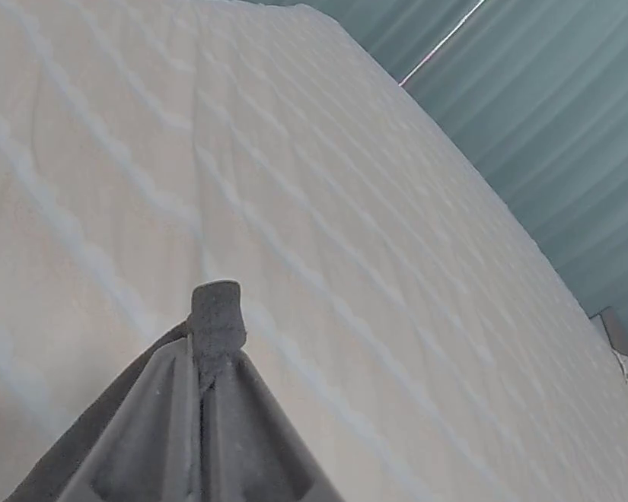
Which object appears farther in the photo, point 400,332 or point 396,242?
point 396,242

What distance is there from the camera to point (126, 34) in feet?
1.050

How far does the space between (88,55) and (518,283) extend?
33.44 inches

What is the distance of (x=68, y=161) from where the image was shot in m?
0.218

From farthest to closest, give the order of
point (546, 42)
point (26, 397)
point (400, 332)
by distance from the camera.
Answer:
point (546, 42) → point (400, 332) → point (26, 397)

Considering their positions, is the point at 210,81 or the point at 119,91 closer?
the point at 119,91

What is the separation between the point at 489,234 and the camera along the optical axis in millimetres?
845

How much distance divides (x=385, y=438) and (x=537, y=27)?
1.404 m

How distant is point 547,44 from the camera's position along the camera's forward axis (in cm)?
118.8

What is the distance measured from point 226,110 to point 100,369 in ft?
0.950

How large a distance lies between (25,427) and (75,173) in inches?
6.15

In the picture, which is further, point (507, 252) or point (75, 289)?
point (507, 252)

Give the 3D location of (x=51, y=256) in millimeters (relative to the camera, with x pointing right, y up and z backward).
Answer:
(-140, -9, -187)

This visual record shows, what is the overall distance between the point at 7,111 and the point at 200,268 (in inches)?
6.66

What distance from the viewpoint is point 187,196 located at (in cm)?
27.7

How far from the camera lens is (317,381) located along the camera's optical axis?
289mm

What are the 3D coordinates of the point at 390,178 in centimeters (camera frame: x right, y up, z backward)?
(11.7, 10.4, -59.9)

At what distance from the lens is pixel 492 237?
84.6 centimetres

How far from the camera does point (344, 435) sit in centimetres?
28.3

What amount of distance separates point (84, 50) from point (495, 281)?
70.2 cm

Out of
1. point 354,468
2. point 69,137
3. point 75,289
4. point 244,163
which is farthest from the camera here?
point 244,163

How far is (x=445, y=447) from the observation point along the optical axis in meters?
0.362

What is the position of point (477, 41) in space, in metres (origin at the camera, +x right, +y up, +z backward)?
(0.604, 0.676, -1.246)
